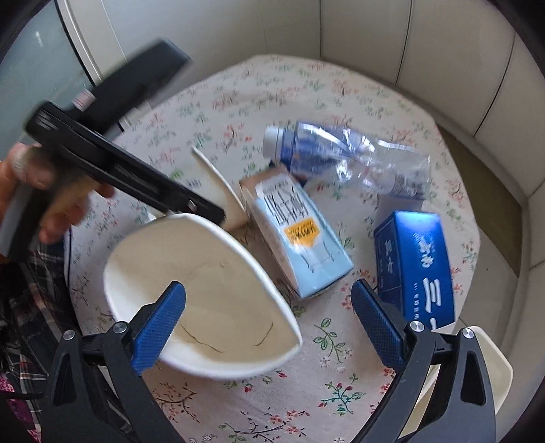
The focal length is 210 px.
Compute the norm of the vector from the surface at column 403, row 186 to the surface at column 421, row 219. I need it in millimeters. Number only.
38
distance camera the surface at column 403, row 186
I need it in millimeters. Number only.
170
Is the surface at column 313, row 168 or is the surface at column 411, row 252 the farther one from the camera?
surface at column 313, row 168
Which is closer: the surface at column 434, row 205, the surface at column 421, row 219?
surface at column 421, row 219
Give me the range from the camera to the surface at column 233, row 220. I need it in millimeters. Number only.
177
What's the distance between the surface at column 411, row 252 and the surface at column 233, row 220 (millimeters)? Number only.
152
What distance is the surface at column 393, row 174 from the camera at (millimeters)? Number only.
172
